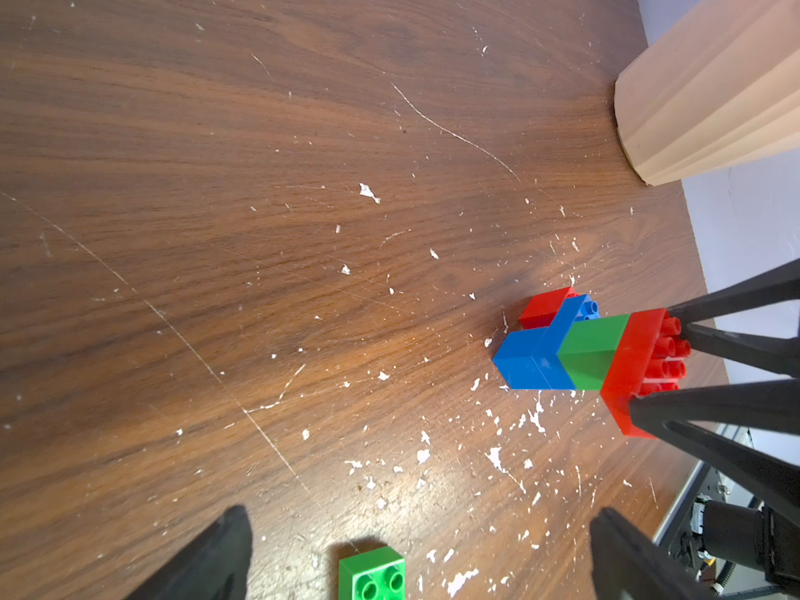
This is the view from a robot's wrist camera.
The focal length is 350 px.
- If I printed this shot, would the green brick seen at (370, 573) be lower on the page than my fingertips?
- Yes.
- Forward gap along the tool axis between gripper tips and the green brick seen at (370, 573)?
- ~4.1 cm.
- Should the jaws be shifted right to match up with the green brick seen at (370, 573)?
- No.
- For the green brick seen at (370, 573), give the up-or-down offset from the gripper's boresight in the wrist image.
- Down: 10.9 cm.
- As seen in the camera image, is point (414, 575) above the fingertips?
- No.
